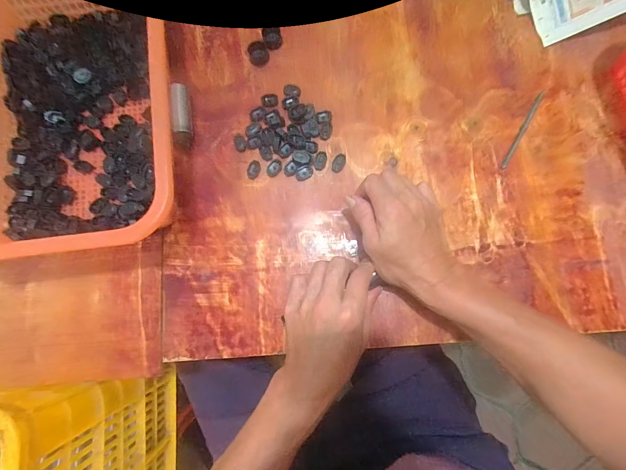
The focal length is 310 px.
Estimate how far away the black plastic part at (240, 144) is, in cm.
39.5
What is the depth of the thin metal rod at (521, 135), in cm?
37.8
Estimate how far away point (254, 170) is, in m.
0.39
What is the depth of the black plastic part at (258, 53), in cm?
41.1
